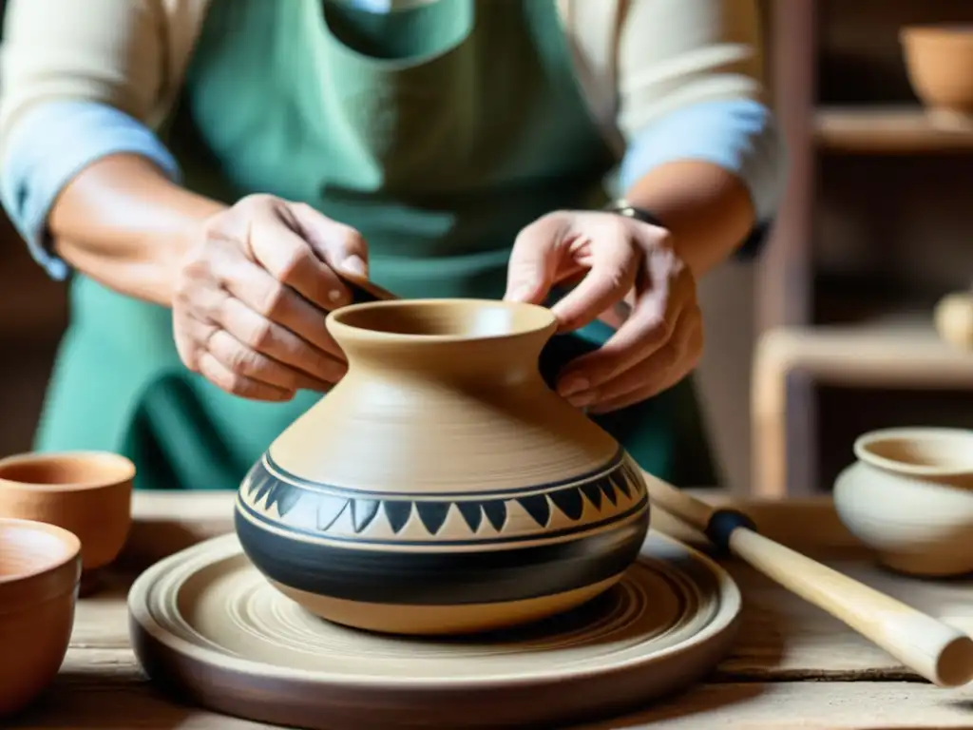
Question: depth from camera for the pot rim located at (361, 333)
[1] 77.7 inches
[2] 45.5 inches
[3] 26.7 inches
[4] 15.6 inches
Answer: [2] 45.5 inches

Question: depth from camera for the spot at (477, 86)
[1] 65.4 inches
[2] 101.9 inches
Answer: [1] 65.4 inches

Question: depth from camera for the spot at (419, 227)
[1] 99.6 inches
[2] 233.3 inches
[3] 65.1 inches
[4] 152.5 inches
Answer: [3] 65.1 inches

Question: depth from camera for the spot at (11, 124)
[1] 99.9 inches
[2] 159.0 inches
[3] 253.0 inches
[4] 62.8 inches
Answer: [4] 62.8 inches

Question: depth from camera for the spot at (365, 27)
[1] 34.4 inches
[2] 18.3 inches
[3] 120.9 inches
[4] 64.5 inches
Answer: [4] 64.5 inches

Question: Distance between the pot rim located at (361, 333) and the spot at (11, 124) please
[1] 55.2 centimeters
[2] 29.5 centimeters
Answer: [1] 55.2 centimeters

